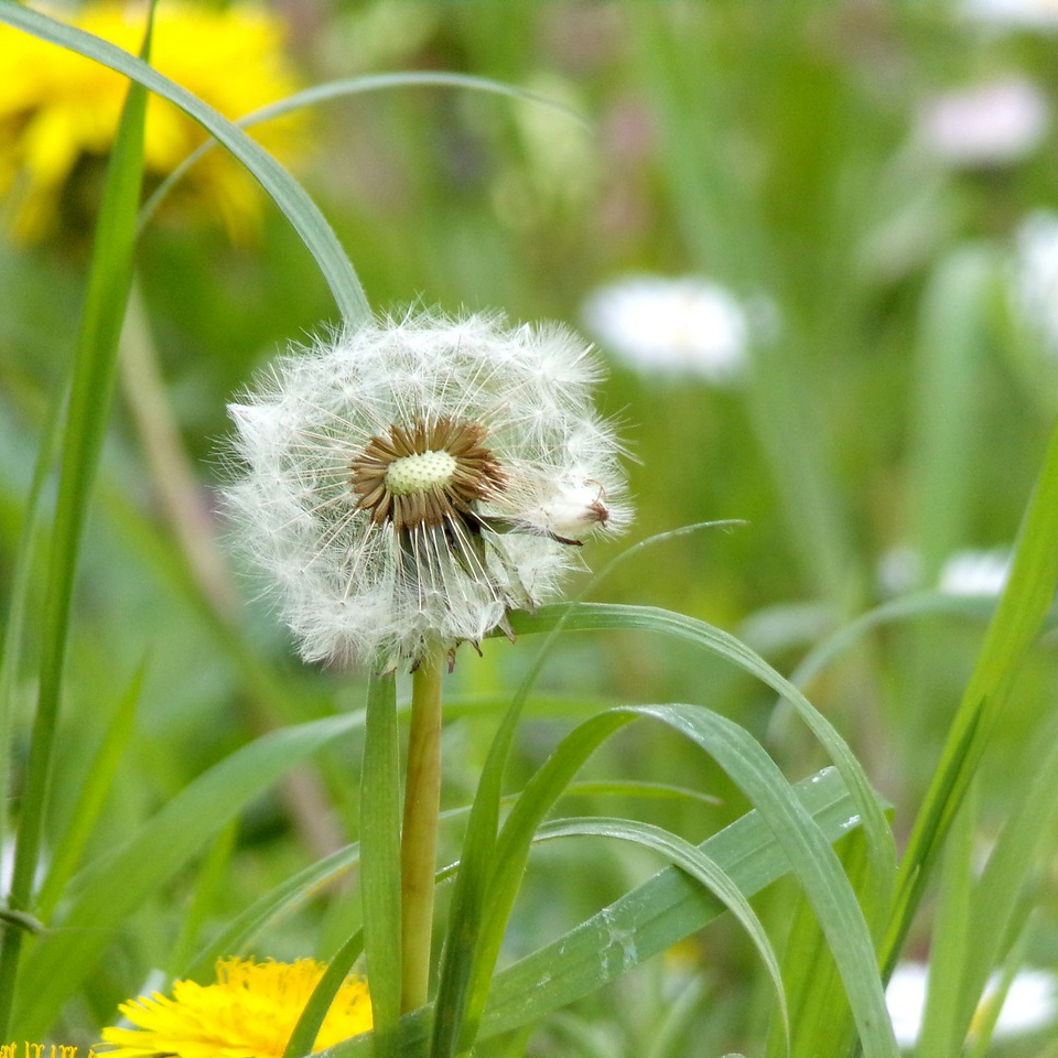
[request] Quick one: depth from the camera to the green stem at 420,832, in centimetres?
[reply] Looks like 23.8 centimetres.
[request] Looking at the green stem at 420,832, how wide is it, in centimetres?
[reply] Somewhere near 0.3 centimetres.
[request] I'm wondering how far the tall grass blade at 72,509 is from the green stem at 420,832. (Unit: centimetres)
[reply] The distance is about 5.8 centimetres.
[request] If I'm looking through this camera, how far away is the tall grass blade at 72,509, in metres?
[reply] About 0.266 metres.
